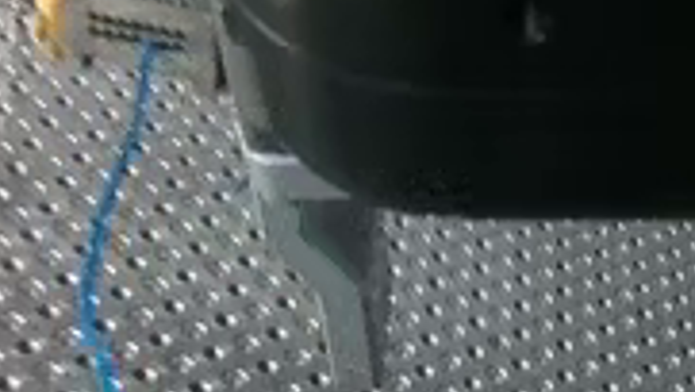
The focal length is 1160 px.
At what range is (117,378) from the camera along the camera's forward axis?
1.383 feet

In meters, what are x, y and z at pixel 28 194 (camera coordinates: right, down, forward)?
(-0.128, 0.000, 0.498)

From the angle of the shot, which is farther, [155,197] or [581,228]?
[581,228]

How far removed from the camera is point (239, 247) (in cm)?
49.9

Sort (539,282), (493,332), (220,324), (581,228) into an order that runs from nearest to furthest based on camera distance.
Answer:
(220,324) < (493,332) < (539,282) < (581,228)

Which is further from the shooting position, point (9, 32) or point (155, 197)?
point (9, 32)

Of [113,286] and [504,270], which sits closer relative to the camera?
[113,286]

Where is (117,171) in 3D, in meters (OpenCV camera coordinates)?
(-0.097, -0.010, 0.518)

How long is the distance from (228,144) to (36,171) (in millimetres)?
91

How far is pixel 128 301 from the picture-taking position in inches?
17.95

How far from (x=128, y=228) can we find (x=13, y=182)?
50 mm

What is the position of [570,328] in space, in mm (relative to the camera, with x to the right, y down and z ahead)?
(98, 58, 504)

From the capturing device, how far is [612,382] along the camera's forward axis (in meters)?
0.481

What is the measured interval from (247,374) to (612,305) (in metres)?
0.183

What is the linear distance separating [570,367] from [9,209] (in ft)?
0.772

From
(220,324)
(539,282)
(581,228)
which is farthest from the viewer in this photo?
(581,228)

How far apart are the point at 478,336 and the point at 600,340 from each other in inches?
2.35

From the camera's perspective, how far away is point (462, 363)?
0.469 m

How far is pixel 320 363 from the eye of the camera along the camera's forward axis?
451 millimetres

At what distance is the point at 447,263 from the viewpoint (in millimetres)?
523

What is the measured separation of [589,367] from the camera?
0.488 m

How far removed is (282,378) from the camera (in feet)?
1.441

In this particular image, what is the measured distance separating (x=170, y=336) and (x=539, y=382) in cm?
14.8
